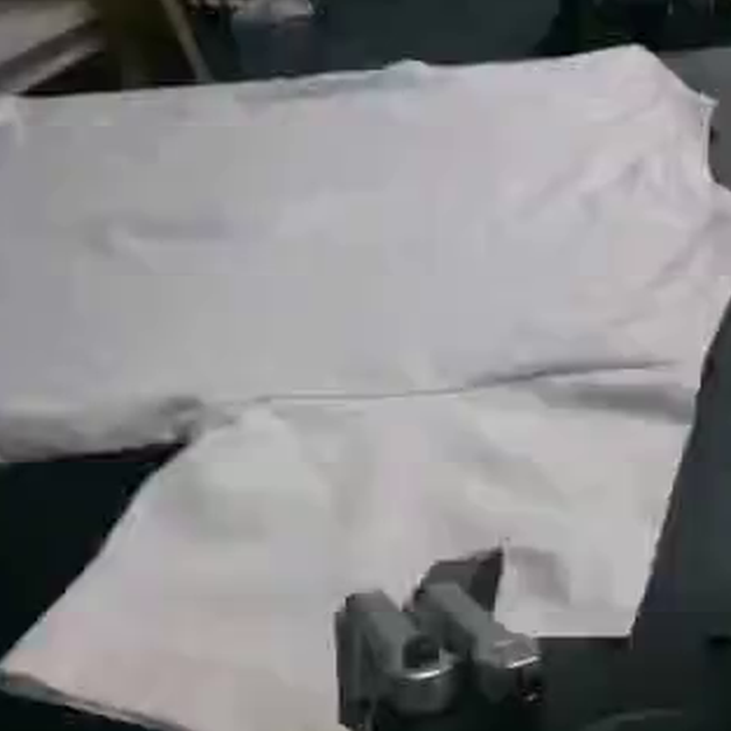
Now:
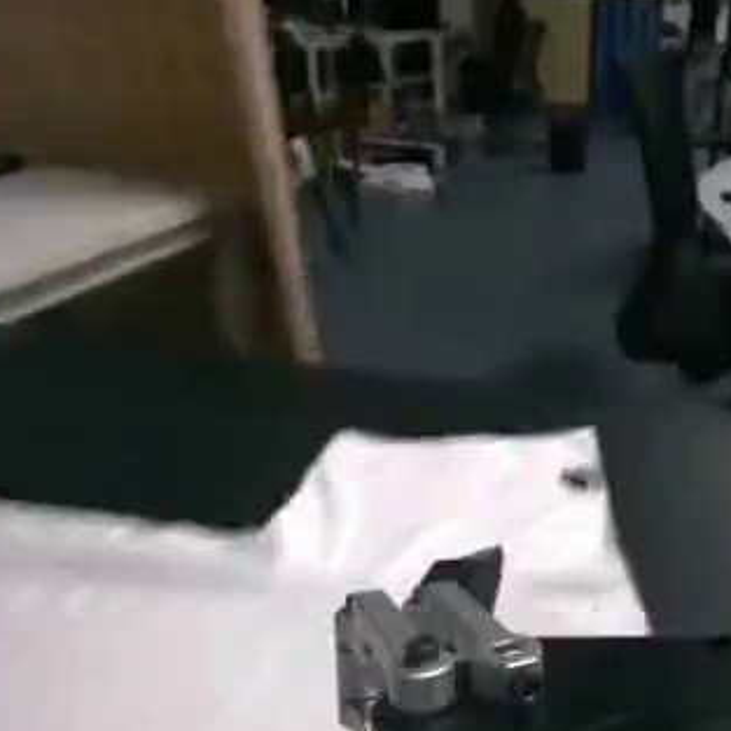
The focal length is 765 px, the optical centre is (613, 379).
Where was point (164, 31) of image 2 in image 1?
out of view
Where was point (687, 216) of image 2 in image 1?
out of view
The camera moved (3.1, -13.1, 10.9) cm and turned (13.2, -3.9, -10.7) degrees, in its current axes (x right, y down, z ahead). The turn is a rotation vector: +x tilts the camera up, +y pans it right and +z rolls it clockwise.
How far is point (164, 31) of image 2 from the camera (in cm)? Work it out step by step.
Match in image 1: out of view, so can't triangulate
Estimated depth ~ 135.9 cm
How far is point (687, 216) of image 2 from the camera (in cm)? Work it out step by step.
Match in image 1: out of view, so can't triangulate
Estimated depth ~ 165.0 cm
